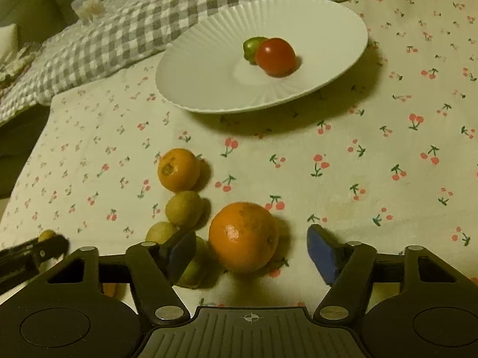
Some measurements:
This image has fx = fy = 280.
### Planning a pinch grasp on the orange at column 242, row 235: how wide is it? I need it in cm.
roughly 3.9 centimetres

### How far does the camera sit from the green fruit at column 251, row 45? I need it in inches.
About 10.7 inches.

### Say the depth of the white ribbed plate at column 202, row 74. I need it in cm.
28.0 centimetres, roughly.

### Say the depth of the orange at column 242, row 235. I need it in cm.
About 14.6 centimetres.

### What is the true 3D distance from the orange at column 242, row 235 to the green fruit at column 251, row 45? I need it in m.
0.204 metres or so.

